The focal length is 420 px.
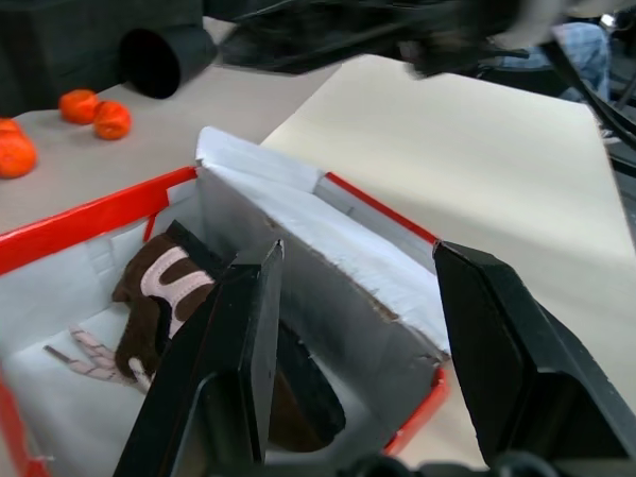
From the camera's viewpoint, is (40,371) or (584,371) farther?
(40,371)

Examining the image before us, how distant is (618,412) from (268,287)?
5.8cm

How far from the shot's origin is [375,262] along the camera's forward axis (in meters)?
0.220

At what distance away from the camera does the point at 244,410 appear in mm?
63

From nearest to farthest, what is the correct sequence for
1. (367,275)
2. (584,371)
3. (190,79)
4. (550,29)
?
1. (584,371)
2. (550,29)
3. (367,275)
4. (190,79)

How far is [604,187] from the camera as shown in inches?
16.92

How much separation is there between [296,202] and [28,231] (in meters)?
0.139

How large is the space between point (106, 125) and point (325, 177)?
25.7 centimetres

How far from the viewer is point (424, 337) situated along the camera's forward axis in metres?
0.189

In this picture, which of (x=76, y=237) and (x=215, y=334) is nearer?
(x=215, y=334)

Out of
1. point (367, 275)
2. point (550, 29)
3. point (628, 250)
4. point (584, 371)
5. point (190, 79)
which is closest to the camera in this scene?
point (584, 371)

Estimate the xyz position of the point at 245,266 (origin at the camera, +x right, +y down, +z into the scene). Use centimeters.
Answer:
(-1.4, 0.5, 8.0)

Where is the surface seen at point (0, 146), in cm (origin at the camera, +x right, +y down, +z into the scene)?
(-26.7, -7.8, 35.6)

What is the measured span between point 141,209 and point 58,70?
278mm

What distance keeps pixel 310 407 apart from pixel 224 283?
136 millimetres

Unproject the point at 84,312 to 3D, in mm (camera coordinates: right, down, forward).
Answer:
(-139, 45, 253)

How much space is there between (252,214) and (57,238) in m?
0.103

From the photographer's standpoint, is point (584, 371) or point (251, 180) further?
point (251, 180)

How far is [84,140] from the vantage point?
404mm

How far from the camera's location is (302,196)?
10.29 inches

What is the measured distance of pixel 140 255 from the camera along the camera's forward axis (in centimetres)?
24.8

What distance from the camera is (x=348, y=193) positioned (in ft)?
0.864

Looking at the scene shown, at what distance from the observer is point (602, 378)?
6.0cm
